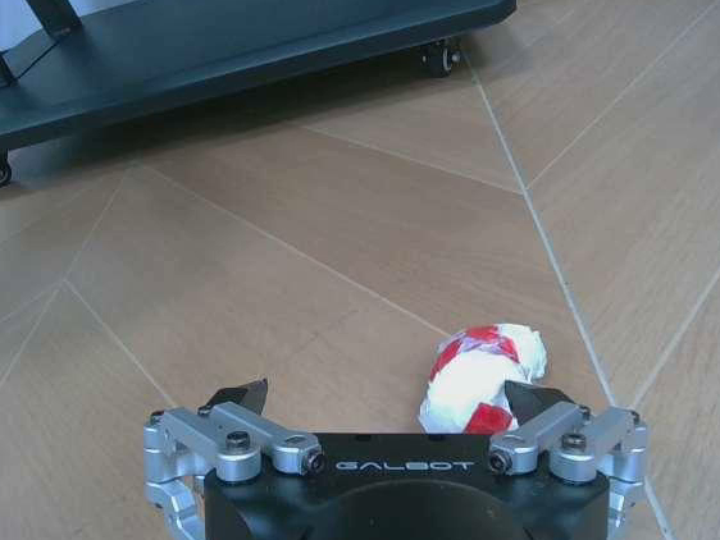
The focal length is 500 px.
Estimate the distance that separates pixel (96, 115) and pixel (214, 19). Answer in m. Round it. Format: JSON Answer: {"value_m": 0.20}
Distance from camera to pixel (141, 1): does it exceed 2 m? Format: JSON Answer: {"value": false}
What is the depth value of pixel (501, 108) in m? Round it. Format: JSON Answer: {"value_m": 0.48}
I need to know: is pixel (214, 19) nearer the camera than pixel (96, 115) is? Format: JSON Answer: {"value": false}
